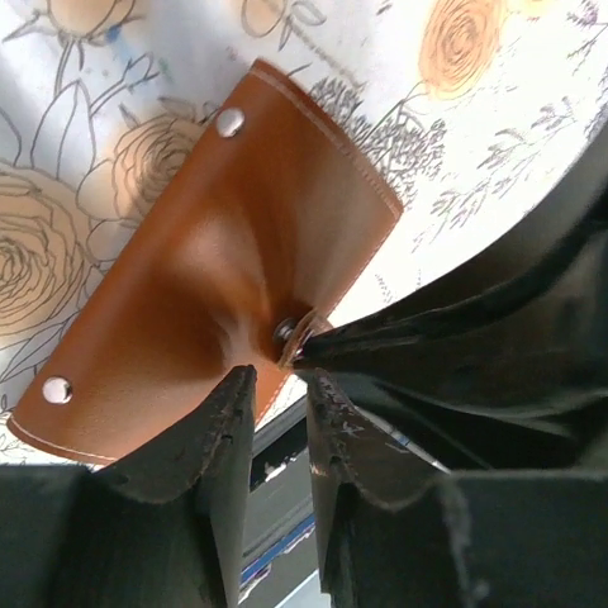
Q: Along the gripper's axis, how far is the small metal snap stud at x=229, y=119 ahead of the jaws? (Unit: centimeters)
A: Roughly 3.3 cm.
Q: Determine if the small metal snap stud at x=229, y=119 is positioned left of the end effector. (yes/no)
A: Yes.
